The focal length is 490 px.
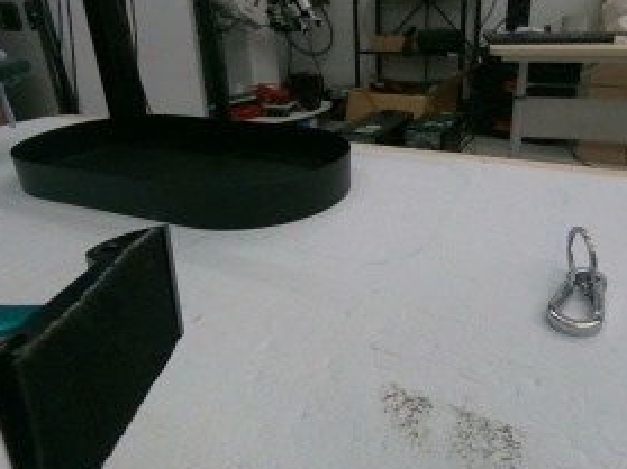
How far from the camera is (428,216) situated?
32.4 centimetres

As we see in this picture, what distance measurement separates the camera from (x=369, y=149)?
0.47 metres

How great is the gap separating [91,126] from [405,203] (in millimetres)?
331

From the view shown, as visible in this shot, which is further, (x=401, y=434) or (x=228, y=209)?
(x=228, y=209)

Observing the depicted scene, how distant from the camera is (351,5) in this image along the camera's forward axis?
123.67 inches

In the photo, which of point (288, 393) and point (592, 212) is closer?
point (288, 393)

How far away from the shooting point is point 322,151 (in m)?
0.42

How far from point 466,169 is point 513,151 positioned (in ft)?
4.92

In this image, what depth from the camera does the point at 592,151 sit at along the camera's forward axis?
2152mm

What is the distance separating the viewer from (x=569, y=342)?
20.0 centimetres

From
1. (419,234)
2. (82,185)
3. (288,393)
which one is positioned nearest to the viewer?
(288,393)

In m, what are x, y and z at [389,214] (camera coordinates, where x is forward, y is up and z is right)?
(0.330, 0.014, 0.053)

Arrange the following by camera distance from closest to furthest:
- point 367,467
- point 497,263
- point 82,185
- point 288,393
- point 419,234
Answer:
point 367,467, point 288,393, point 497,263, point 419,234, point 82,185

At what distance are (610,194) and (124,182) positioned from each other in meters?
0.34

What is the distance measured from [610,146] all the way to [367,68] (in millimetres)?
1709

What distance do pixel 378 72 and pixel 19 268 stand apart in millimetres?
3164

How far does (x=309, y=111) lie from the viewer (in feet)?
9.65

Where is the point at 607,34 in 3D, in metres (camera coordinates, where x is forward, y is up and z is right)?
(1.319, 0.578, 0.849)

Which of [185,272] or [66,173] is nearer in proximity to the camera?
[185,272]

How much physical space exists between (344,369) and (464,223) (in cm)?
15.5

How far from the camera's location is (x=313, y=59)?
337.7cm

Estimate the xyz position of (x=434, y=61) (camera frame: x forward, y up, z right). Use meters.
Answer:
(2.976, 1.085, 0.762)

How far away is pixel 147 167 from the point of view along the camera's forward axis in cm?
45.8
